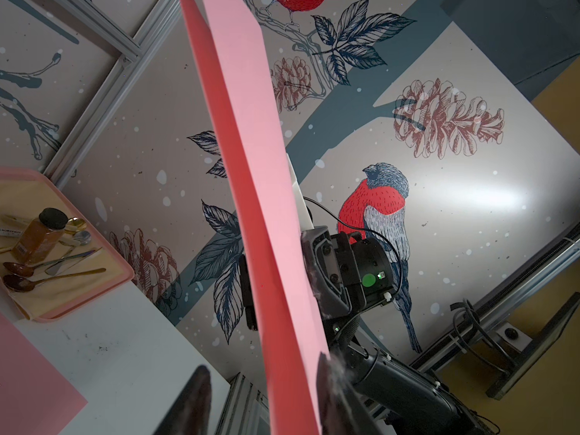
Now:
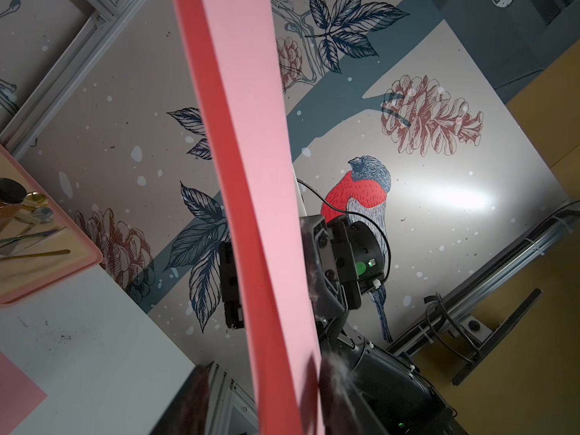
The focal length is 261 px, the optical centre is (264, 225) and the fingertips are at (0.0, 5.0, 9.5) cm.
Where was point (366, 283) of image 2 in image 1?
[377, 295]
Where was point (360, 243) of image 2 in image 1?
[370, 256]
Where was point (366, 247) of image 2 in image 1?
[375, 260]
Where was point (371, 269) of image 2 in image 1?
[381, 281]
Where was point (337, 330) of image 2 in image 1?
[348, 337]
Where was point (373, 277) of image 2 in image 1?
[384, 290]
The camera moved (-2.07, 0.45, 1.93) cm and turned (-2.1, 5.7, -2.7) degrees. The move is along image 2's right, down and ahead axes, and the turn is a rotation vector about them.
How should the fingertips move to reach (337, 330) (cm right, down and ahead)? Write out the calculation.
In image 1: (348, 337)
Lens distortion: small
With the camera's turn undone = (348, 337) rotated by (2.1, -5.7, 2.7) degrees = (314, 326)
Parallax in x = 314 - 337 = -23 px
Pixels from centre = 314 - 264 = 50 px
Depth = (focal length * move right - pixels from centre * move ahead) / parallax = (261 * (-2.07) - 50 * 1.93) / (-23) = (-540.27 - 96.5) / (-23) = -636.77 / (-23) = 27.7 cm
Right of the camera ≈ 7.8 cm
Down from the camera ≈ 10.5 cm
From the fingertips = (right, down, depth) - fingertips = (7.8, 10.5, 27.7) - (0.0, 5.0, 9.5) = (7.8, 5.5, 18.2) cm
Between the fingers? no
